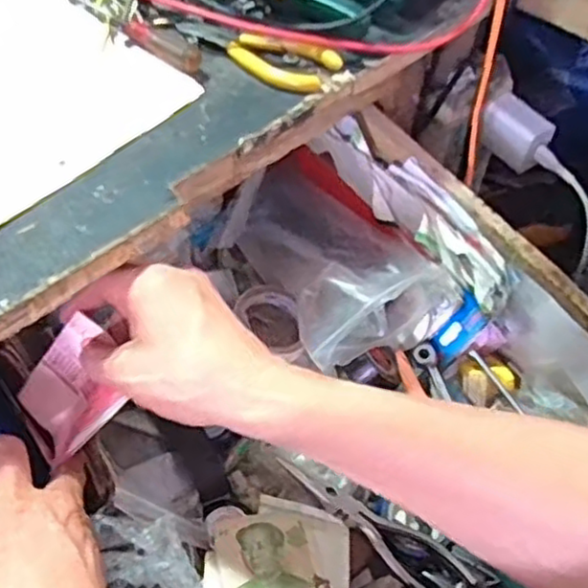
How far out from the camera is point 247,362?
1.180 ft

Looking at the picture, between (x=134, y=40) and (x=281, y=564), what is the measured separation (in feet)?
1.105

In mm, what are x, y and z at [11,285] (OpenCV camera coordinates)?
(-142, -3, 344)

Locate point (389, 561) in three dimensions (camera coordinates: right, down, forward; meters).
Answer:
(0.061, 0.176, 0.443)

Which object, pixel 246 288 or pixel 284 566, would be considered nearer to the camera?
pixel 284 566

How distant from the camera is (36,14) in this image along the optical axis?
470mm

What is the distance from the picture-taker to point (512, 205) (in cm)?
82.1

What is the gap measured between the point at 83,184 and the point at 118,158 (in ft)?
0.083

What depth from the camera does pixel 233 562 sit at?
0.411 meters

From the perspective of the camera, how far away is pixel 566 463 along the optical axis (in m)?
0.320

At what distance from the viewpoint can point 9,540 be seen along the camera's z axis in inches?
12.41

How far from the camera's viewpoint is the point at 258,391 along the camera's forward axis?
0.350 m

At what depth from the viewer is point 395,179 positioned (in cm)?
53.7

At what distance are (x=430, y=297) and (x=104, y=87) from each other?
0.270 meters

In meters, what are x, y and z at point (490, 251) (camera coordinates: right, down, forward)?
(0.133, -0.025, 0.510)

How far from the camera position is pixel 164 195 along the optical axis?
1.273 feet

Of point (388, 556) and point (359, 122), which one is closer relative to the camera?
point (388, 556)

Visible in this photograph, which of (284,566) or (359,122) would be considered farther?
(359,122)

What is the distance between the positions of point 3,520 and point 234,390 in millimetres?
132

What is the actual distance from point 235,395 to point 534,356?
282 millimetres

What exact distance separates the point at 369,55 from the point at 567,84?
0.403 m
